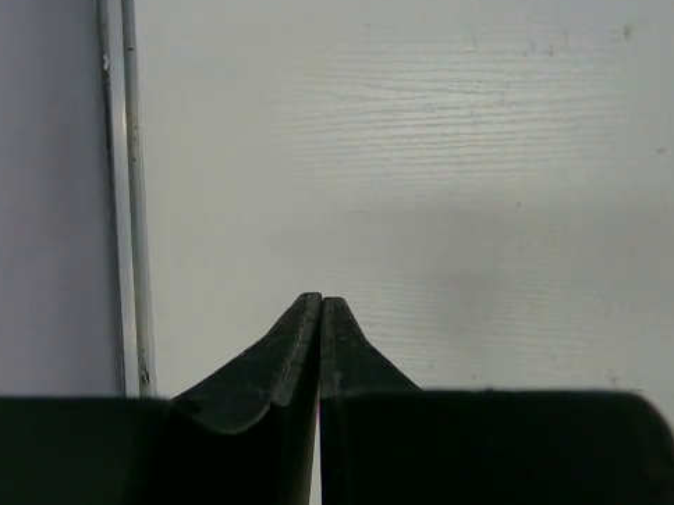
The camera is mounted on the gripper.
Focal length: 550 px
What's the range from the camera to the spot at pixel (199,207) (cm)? Around 33.6 centimeters
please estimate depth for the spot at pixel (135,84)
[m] Around 0.335 meters
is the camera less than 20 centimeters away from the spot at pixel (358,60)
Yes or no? No
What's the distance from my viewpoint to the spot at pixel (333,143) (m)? Around 0.311 meters
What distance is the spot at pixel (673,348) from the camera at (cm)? Around 28.4 centimeters
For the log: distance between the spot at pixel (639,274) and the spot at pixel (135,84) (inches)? Around 12.3 inches
